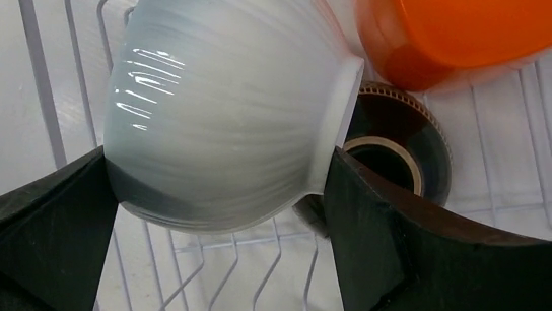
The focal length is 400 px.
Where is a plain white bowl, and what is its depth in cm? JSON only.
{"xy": [237, 74], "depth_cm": 11.4}
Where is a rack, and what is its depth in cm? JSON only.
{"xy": [258, 288], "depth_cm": 32.5}
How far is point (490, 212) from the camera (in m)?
0.285
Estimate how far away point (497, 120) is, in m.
0.280
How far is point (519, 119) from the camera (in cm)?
27.7
